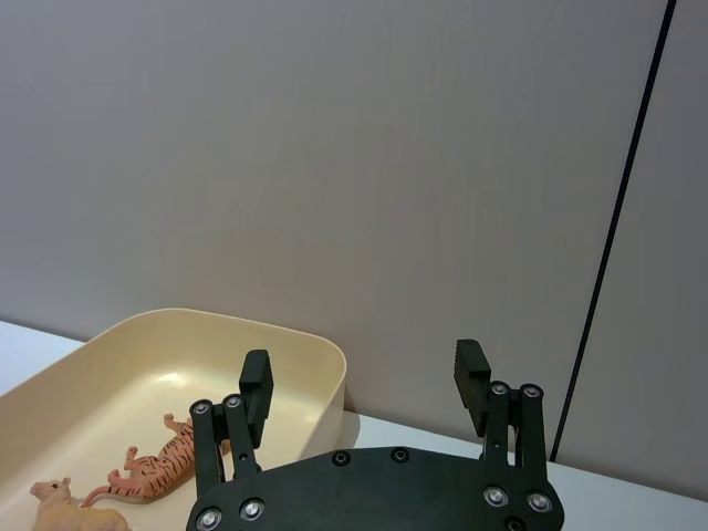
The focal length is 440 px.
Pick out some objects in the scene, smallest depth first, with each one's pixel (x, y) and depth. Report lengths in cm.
- orange toy tiger: [149, 477], 34.2 cm
- beige plastic bin: [77, 418], 39.6 cm

